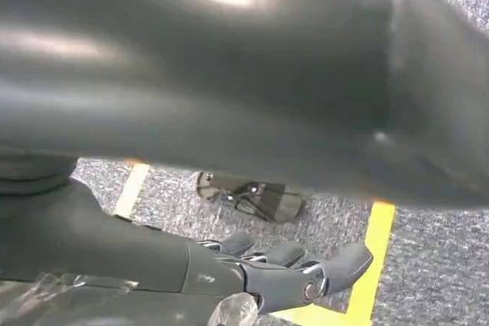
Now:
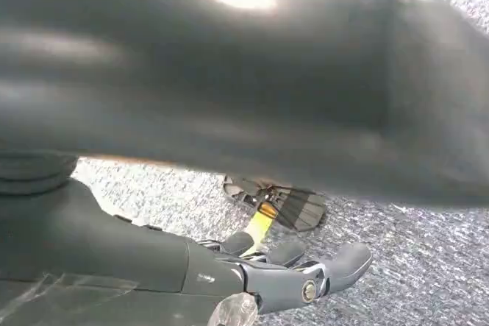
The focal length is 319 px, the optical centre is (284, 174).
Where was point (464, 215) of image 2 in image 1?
hidden
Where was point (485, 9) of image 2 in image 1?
out of view
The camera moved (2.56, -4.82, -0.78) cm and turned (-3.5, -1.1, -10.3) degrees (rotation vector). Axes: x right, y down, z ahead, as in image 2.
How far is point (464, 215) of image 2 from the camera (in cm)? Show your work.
In image 1: hidden, so can't triangulate
Depth by eye ≈ 47.5 cm
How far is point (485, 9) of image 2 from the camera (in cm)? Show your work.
In image 1: out of view, so can't triangulate
Depth by eye ≈ 60.7 cm
